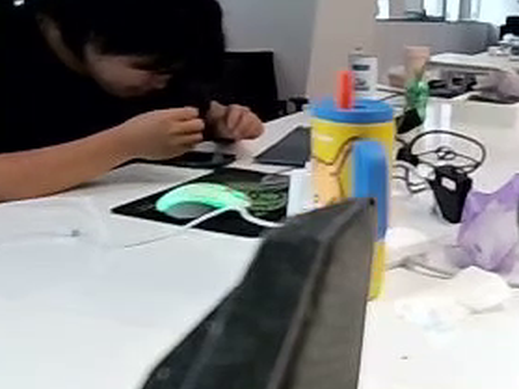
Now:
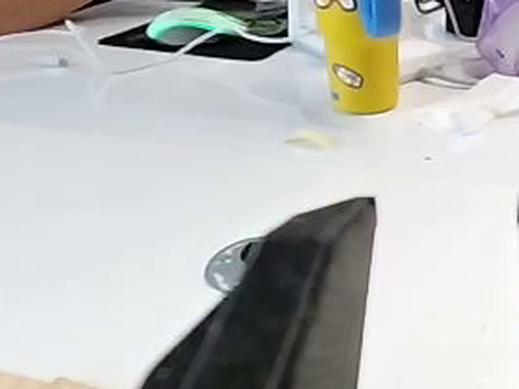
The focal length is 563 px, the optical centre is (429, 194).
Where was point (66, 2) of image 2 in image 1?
[87, 170]
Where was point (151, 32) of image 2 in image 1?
[162, 205]
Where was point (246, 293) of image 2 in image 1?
on the gripper
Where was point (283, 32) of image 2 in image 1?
[283, 209]
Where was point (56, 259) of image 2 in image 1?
out of view
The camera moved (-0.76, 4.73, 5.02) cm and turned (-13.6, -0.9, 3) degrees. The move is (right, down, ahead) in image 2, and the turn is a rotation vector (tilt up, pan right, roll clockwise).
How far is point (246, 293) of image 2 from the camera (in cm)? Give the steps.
In image 1: it moves with the camera, so can't triangulate
Estimated depth: about 6.6 cm
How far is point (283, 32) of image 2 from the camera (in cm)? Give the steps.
In image 1: (283, 209)
Lens distortion: small
Without the rotation = (283, 209) rotated by (13.6, 0.9, -3) degrees = (287, 81)
Parallax in y = 81 - 32 = 49 px
Pixels from centre = 81 - 194 = -113 px
Depth = (focal length * move down - pixels from centre * move ahead) / parallax = (563 * 4.73 - (-113) * 5.02) / 49 = (2662.99 - (-567.26)) / 49 = 3230.25 / 49 = 65.9 cm
